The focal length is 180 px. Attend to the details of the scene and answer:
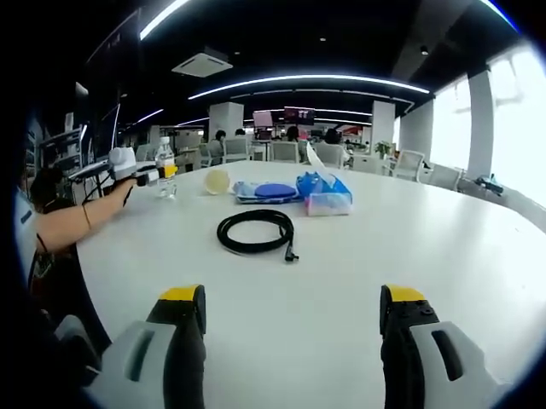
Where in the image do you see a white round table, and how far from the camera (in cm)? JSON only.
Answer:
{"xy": [409, 247], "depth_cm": 25.7}

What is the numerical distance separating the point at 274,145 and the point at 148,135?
4.789 metres

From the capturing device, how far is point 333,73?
338.9 centimetres

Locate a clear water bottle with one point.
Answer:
[166,180]

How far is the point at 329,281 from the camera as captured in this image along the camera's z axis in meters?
0.196

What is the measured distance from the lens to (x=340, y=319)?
144 millimetres

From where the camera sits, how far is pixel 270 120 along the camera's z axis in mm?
4312

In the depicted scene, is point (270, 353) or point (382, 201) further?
point (382, 201)

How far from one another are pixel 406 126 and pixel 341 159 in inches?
165.14

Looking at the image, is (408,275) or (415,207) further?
(415,207)

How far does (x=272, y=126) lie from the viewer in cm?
435.5

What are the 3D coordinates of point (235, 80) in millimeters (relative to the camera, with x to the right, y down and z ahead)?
(-1399, -3440, 3821)

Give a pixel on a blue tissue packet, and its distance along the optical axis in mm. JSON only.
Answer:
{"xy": [325, 193], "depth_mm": 360}

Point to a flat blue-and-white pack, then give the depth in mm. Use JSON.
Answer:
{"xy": [266, 192], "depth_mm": 470}

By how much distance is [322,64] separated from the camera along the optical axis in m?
3.225

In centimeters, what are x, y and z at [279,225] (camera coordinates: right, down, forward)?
(-1.3, 3.1, 32.0)

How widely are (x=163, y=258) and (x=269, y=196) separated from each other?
29.9 centimetres

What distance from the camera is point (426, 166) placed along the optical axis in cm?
279.0

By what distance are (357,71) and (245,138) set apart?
125.62 inches

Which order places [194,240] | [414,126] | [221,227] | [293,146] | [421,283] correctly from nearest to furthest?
[421,283] < [194,240] < [221,227] < [293,146] < [414,126]

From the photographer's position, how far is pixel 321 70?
3400 mm

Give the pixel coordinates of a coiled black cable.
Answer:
(255, 231)
